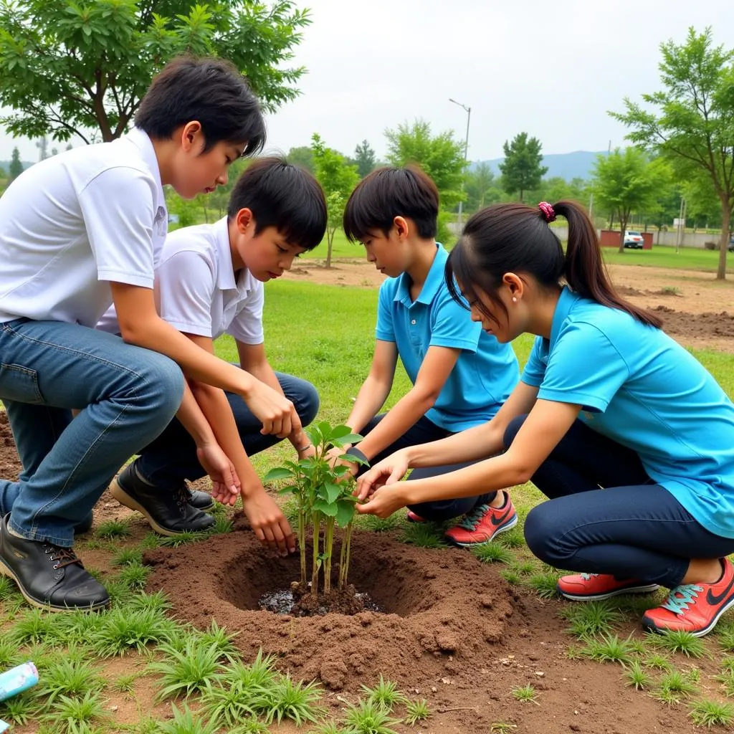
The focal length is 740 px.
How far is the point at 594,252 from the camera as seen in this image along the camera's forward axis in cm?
252

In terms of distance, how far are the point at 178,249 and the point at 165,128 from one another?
472 mm

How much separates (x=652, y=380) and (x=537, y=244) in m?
0.62

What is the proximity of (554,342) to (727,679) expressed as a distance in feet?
3.91

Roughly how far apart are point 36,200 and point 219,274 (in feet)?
2.45

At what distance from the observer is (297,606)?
110 inches

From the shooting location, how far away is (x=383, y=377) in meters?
3.60

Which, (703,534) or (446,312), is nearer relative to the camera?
(703,534)

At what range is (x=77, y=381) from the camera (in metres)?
2.48

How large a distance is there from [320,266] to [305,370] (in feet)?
54.9

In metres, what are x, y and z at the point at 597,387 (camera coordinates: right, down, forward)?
(0.75, 0.07, 2.41)

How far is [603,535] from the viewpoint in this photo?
100 inches

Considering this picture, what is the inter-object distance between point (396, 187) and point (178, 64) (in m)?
0.97

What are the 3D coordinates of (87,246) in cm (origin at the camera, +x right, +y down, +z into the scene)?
(-97, -42, 256)

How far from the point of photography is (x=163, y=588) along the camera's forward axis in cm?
268

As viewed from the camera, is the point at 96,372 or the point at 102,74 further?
the point at 102,74

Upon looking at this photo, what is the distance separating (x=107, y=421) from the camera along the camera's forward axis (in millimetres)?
2477

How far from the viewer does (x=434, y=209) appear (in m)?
3.26

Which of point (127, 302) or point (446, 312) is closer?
point (127, 302)

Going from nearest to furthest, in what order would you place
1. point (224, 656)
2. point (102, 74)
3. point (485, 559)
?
point (224, 656), point (485, 559), point (102, 74)

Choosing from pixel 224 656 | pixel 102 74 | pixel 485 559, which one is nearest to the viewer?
pixel 224 656

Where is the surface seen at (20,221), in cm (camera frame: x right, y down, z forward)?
(-119, -50, 254)

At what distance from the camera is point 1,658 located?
2234mm
